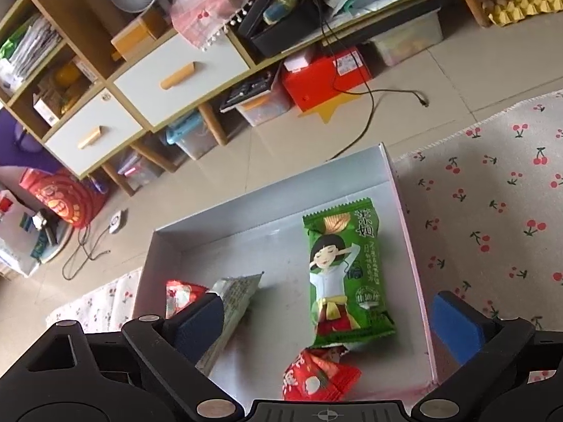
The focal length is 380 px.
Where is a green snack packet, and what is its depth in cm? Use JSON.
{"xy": [348, 311], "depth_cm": 22.7}
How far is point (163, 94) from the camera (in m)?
0.980
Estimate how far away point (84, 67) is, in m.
0.992
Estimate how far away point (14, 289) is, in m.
1.489
